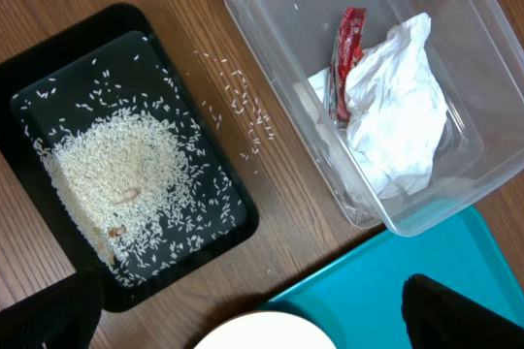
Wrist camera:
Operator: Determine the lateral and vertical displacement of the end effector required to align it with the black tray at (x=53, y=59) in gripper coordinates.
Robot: left 214 millimeters; up 38 millimeters
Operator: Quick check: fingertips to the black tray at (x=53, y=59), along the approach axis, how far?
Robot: 280 millimeters
